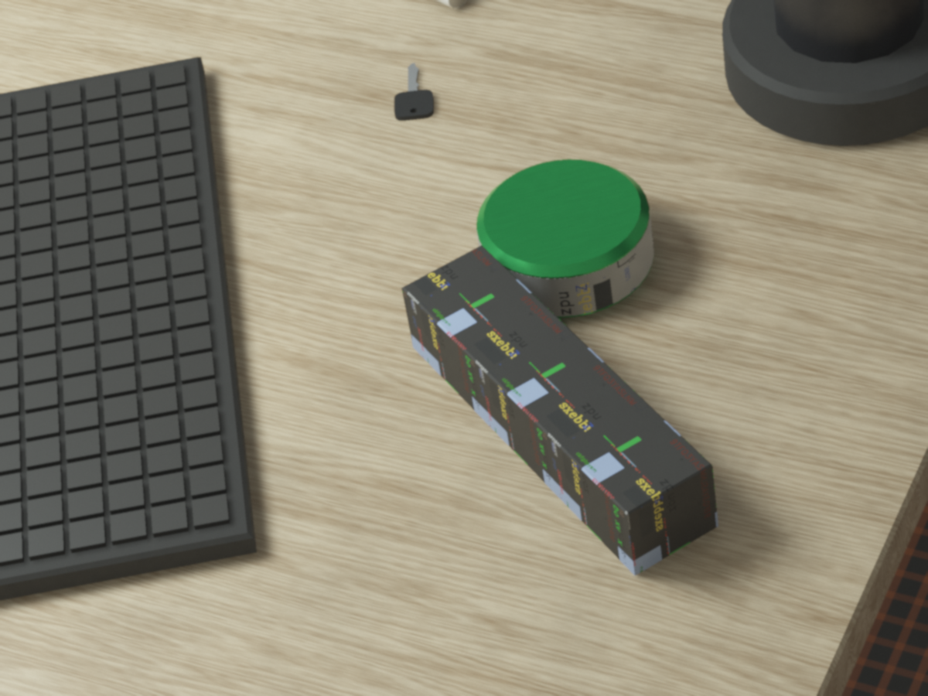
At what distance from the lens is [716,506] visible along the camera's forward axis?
3.998ft

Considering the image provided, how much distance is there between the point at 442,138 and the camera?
4.736 ft

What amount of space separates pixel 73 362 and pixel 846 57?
0.416 m

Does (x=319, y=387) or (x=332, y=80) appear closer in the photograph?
(x=319, y=387)

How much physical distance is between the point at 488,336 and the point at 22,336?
24.3cm

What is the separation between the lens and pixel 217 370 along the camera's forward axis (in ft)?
4.333

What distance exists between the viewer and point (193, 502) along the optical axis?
125.7cm

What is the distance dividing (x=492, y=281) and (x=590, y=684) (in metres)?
0.219

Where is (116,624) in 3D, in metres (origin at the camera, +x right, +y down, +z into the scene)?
(-0.156, 0.124, 1.233)

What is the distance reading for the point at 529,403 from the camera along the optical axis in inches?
48.80

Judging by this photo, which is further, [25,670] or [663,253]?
[663,253]

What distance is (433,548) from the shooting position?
1.241 meters

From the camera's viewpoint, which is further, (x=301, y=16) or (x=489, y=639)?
(x=301, y=16)

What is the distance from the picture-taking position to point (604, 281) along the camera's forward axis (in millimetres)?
1319

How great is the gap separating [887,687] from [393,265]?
0.689m

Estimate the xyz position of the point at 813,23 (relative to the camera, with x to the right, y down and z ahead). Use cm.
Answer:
(17.5, -16.3, 138.0)

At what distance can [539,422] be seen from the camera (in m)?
1.230
